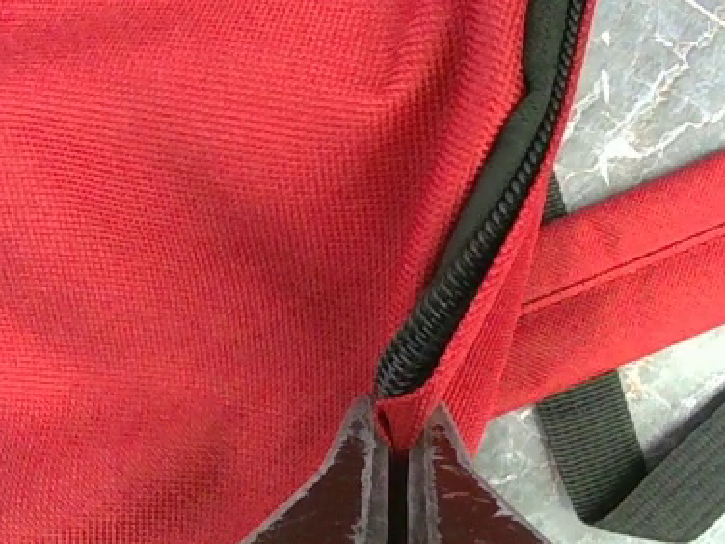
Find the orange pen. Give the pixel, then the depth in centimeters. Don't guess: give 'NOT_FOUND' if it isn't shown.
NOT_FOUND
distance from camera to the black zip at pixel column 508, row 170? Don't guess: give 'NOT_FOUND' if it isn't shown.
12.2 centimeters.
